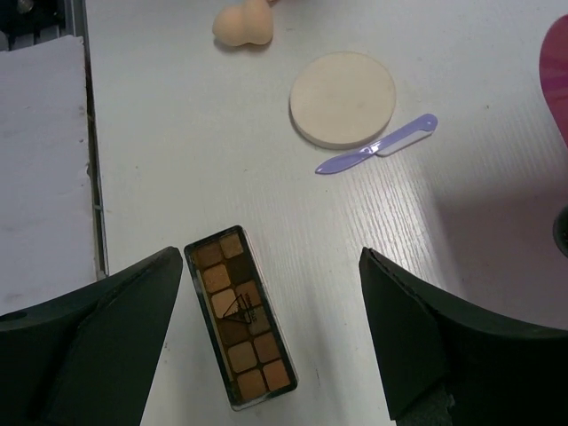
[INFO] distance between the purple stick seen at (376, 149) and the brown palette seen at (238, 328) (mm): 180
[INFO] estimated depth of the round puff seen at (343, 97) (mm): 291
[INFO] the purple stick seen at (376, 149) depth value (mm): 284
